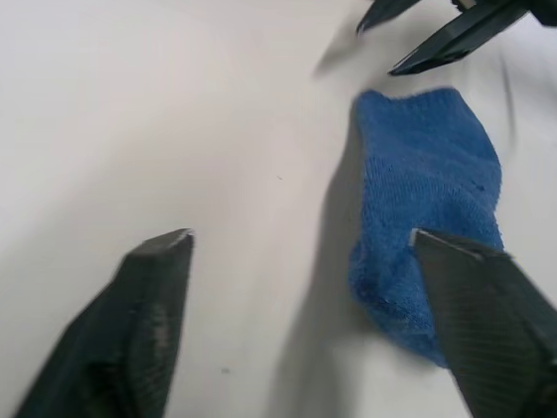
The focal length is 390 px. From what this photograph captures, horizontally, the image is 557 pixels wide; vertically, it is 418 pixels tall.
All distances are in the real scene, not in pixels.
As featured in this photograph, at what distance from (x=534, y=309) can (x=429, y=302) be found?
1.13 inches

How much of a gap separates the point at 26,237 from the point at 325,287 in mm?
94

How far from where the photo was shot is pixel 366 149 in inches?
6.56

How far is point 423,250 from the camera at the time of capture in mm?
94

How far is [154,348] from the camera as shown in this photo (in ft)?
0.215

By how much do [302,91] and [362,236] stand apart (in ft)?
0.358

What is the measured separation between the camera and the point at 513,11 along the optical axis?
0.194 metres

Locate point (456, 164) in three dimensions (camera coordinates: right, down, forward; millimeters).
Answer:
(75, -19, 167)

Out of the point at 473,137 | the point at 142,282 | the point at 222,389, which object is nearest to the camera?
the point at 142,282

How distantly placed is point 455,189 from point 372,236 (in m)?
0.046

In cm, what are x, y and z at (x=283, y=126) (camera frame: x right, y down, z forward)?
(0.2, -3.8, 18.1)

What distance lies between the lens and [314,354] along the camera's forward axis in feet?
0.393

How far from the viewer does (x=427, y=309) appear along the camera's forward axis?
10.3 cm

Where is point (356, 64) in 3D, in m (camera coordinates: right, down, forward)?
(0.047, -0.088, 0.237)

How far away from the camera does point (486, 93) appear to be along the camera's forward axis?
27.7 centimetres

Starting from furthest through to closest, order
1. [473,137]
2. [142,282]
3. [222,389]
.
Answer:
[473,137] → [222,389] → [142,282]

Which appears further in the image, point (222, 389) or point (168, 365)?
point (222, 389)

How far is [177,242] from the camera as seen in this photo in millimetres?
83

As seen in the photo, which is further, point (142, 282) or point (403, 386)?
point (403, 386)

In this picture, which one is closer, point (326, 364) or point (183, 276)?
point (183, 276)

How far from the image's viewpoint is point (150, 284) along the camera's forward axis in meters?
0.066

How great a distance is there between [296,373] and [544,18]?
201 mm

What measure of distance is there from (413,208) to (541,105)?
239 mm
